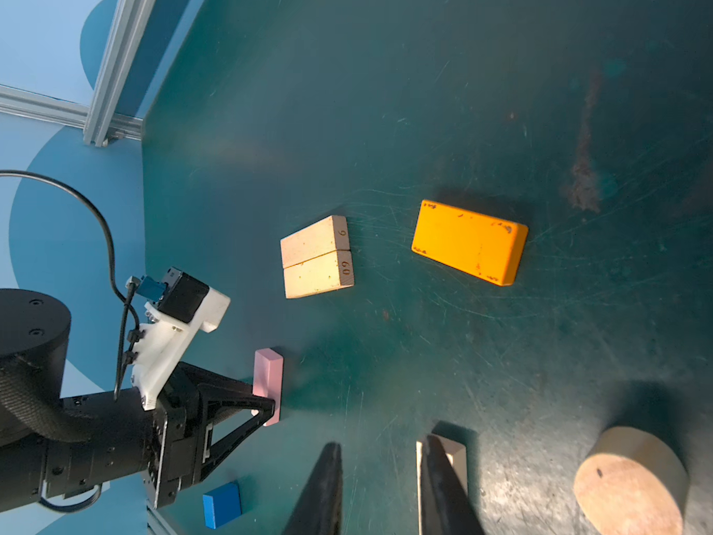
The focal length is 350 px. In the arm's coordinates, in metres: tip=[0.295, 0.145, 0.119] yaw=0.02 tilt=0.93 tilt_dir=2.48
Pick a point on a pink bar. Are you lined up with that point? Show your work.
Pink bar: pixel (266, 359)
Where the gripper would land if it went straight down: (527, 379)
Error right in the picture: about -0.237 m
Error up in the picture: about -0.022 m (measured parallel to the ground, though from here the point appears above the landing spot)
Picture right, in the arm's axes = (cos(yaw), sin(yaw)) = (cos(0.02), sin(0.02)) = (1.000, 0.020)
Picture up, in the arm's axes = (-sin(yaw), cos(yaw)) = (-0.020, 1.000)
Move = error right * picture right + error up * picture up = -0.237 * (1.000, 0.020) + (-0.022) * (-0.020, 1.000) = (-0.237, -0.027) m
Target = tip + move = (0.295, 0.145) + (-0.237, -0.027) = (0.058, 0.118) m
Length of the move = sqrt((-0.237)^2 + (-0.027)^2) = 0.239 m
Lined up (within 0.02 m)? 0.239 >= 0.02, so no
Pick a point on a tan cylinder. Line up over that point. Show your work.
Tan cylinder: pixel (629, 487)
Where the gripper would land if it went straight down: (527, 379)
Error right in the picture: about 0.045 m
Error up in the picture: about -0.020 m
Picture right, in the arm's axes = (cos(yaw), sin(yaw)) = (cos(0.02), sin(0.02)) = (1.000, 0.020)
Picture up, in the arm's axes = (-sin(yaw), cos(yaw)) = (-0.020, 1.000)
Move = error right * picture right + error up * picture up = 0.045 * (1.000, 0.020) + (-0.020) * (-0.020, 1.000) = (0.045, -0.019) m
Target = tip + move = (0.295, 0.145) + (0.045, -0.019) = (0.340, 0.126) m
Length of the move = sqrt(0.045^2 + (-0.019)^2) = 0.049 m
Lined up to begin with (within 0.02 m)? 0.049 >= 0.02, so no
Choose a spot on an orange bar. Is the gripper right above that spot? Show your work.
Orange bar: pixel (467, 240)
Where the gripper would land if it went straight down: (527, 379)
Error right in the picture: about -0.022 m
Error up in the picture: about 0.063 m
Picture right, in the arm's axes = (cos(yaw), sin(yaw)) = (cos(0.02), sin(0.02)) = (1.000, 0.020)
Picture up, in the arm's axes = (-sin(yaw), cos(yaw)) = (-0.020, 1.000)
Move = error right * picture right + error up * picture up = -0.022 * (1.000, 0.020) + 0.063 * (-0.020, 1.000) = (-0.023, 0.063) m
Target = tip + move = (0.295, 0.145) + (-0.023, 0.063) = (0.272, 0.208) m
Length of the move = sqrt((-0.023)^2 + 0.063^2) = 0.067 m
Lined up (within 0.02 m)? 0.067 >= 0.02, so no
